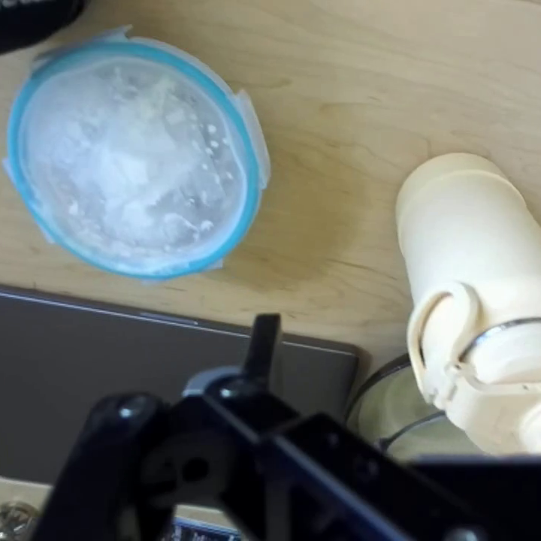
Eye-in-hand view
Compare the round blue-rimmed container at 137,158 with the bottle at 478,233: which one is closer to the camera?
bottle
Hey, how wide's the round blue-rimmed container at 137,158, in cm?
16.1
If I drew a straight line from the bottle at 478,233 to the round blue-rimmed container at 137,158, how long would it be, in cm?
22.1
